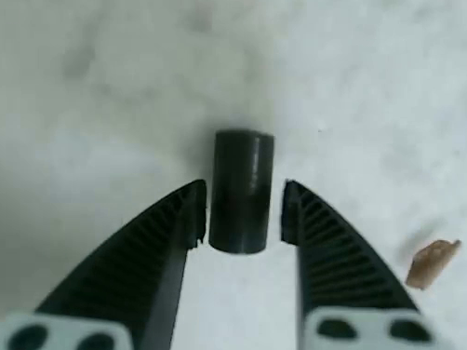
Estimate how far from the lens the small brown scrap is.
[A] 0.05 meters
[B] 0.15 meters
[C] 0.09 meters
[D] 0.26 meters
B

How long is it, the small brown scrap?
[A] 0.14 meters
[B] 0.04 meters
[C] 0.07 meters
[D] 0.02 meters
D

